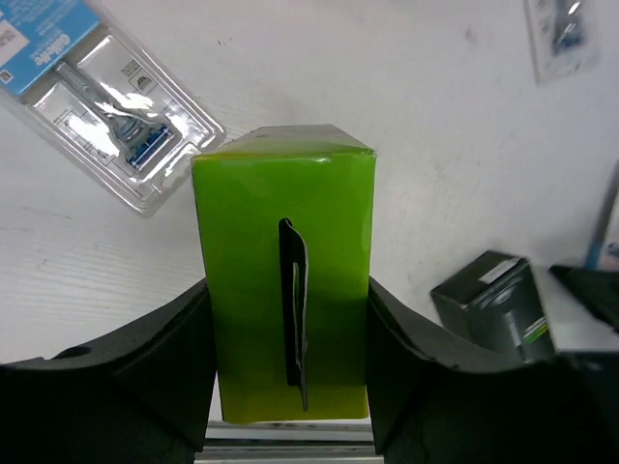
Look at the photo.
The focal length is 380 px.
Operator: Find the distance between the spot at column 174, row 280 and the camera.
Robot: Approximately 33.1 centimeters.
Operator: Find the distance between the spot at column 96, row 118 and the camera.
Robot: Approximately 28.9 centimeters.
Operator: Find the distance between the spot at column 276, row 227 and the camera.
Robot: Approximately 11.3 centimeters.
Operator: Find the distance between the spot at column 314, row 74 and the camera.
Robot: Approximately 34.9 centimeters.
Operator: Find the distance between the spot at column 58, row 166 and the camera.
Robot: Approximately 28.9 centimeters.
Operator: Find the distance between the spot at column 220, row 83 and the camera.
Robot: Approximately 32.2 centimeters.
